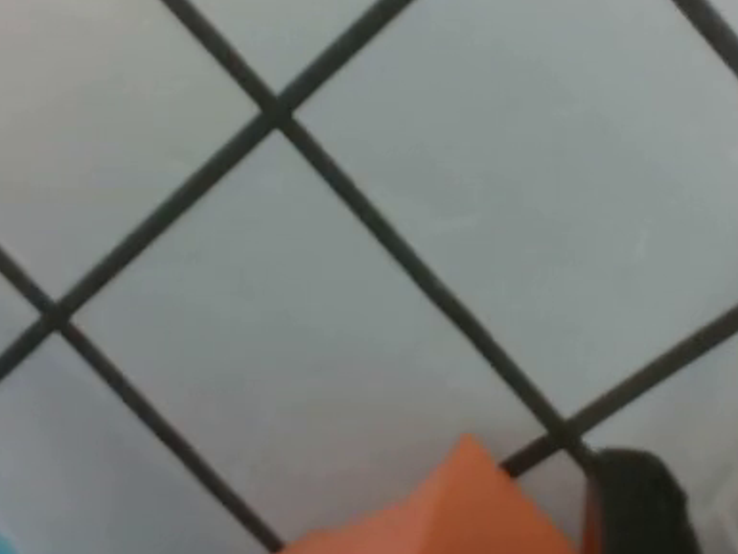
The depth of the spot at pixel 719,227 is 4.3 in.
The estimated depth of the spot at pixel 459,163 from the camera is 4.5 in.
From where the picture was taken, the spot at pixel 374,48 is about 4.5 in away.
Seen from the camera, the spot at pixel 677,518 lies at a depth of 3.8 in.
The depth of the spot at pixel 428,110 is 4.5 in.
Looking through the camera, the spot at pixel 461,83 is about 4.4 in away.
